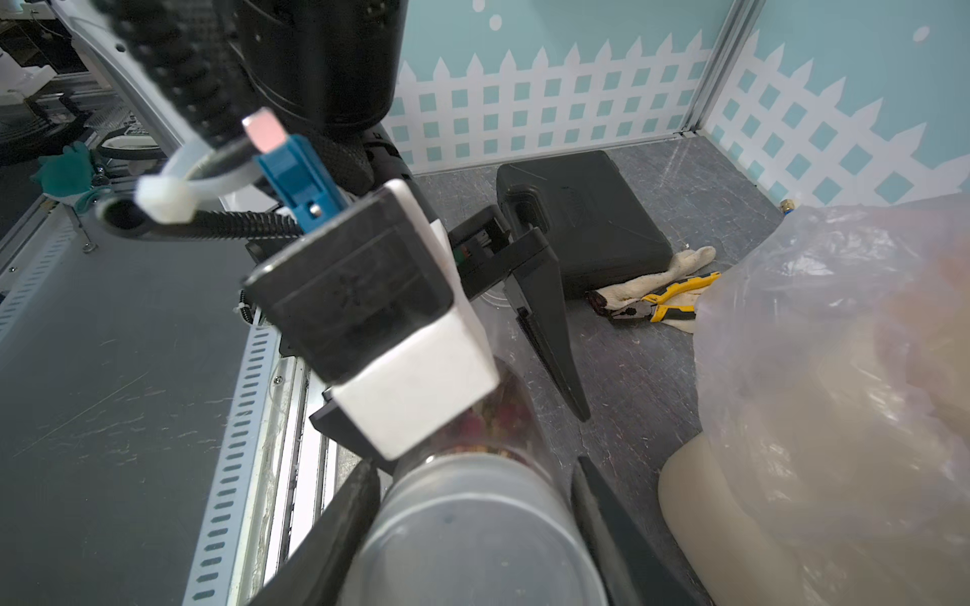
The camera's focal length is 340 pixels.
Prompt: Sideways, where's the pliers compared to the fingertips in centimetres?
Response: The lateral shift required before the jaws line up with the pliers is 21.9 cm right.

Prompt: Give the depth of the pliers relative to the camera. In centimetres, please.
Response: In this image, the depth of the pliers is roughly 44.0 cm.

